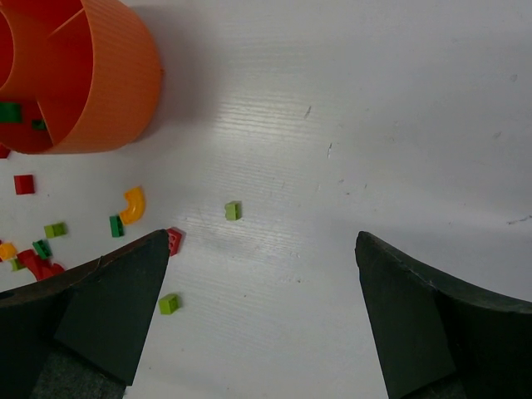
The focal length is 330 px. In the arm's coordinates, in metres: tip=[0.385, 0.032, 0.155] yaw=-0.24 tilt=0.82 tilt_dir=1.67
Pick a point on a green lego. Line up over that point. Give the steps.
Green lego: pixel (170, 302)
Spot straight below the gripper: (323, 201)
Gap right in the picture ≈ -0.156 m
Gap up in the picture ≈ -0.112 m
Picture right, in the arm's axes = (cos(yaw), sin(yaw)) = (cos(-0.24), sin(-0.24)) = (0.971, -0.238)
Picture up, in the arm's axes = (-sin(yaw), cos(yaw)) = (0.238, 0.971)
Move = gap right × picture right + gap up × picture up = -0.156 × (0.971, -0.238) + (-0.112) × (0.238, 0.971) = (-0.178, -0.072) m
Goal = tip + move = (0.385, 0.032) + (-0.178, -0.072) = (0.207, -0.040) m
Distance to move = √((-0.178)² + (-0.072)²) = 0.192 m
Lined up to begin with (within 0.02 m)? 0.192 ≥ 0.02, so no
